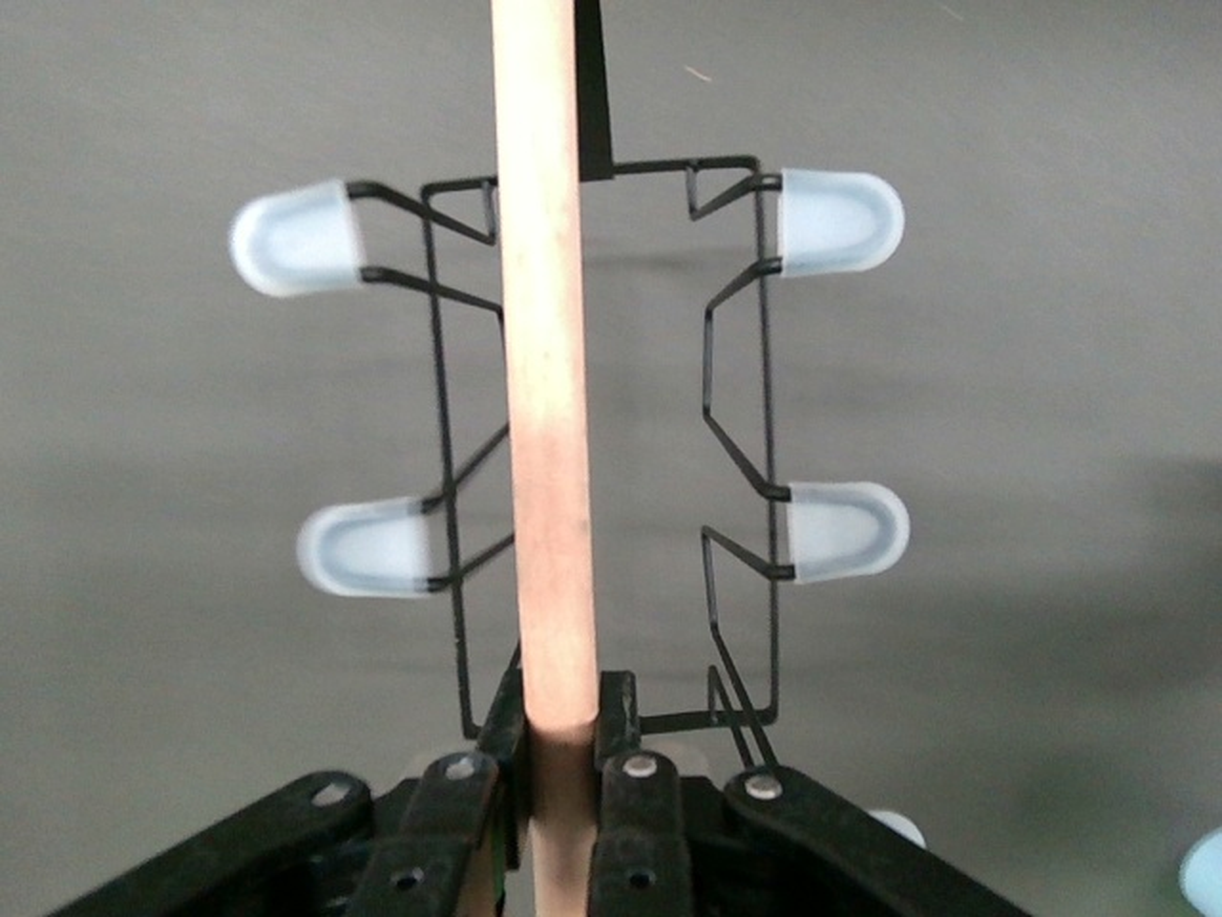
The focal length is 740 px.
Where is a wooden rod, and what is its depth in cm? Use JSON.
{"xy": [531, 29], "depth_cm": 10.9}
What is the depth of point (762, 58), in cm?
38.0
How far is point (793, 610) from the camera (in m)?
0.450
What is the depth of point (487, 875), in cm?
10.8
